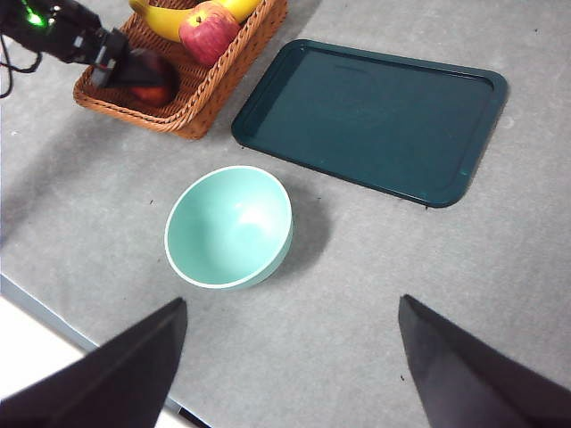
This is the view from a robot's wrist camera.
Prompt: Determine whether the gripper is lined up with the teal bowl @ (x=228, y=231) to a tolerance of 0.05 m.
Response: no

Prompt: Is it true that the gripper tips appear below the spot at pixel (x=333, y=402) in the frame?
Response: no

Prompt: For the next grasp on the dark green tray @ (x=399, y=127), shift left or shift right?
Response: right

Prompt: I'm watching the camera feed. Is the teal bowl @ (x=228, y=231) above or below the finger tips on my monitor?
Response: above

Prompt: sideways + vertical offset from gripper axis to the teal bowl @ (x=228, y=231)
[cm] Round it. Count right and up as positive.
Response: [-6, -9]

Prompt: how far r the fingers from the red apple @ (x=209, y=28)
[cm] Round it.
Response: 43

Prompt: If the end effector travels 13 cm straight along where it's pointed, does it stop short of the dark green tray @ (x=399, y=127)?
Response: yes

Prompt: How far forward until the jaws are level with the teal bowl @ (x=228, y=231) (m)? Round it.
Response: 0.26

